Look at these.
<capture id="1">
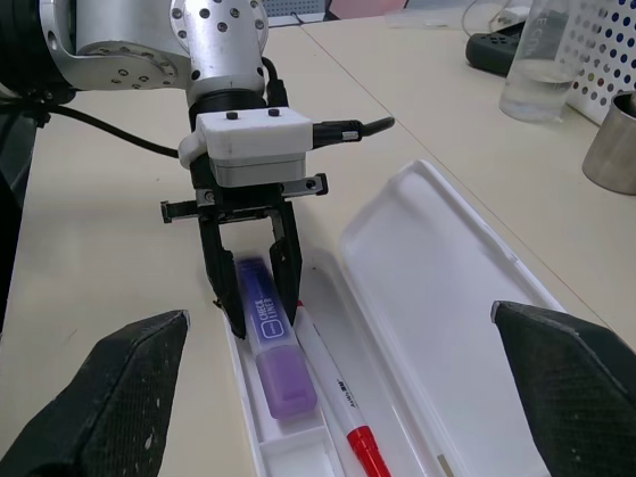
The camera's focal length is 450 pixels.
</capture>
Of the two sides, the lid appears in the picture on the right.
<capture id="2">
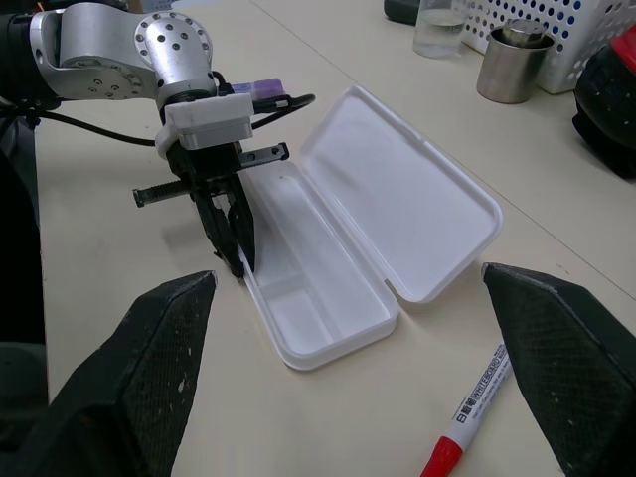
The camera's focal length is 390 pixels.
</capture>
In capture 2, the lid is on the right.
